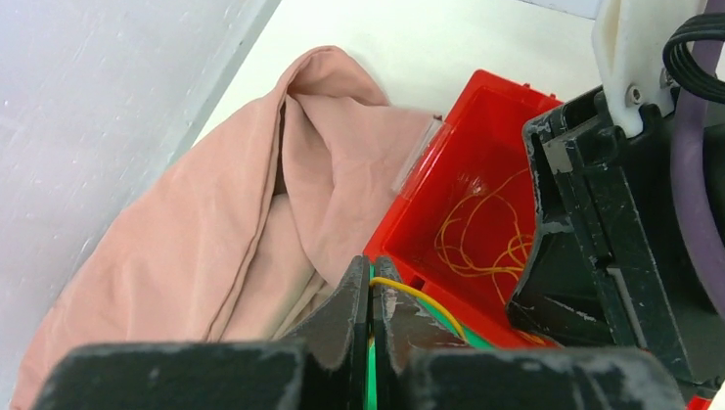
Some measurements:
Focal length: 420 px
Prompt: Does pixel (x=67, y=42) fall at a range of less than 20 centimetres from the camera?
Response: no

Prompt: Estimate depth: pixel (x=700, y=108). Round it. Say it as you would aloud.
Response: ten centimetres

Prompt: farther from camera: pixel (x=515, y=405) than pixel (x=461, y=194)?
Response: no

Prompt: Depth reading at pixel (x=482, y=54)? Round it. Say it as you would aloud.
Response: thirty-one centimetres

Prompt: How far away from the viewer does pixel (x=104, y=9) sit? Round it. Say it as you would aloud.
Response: thirty-two centimetres

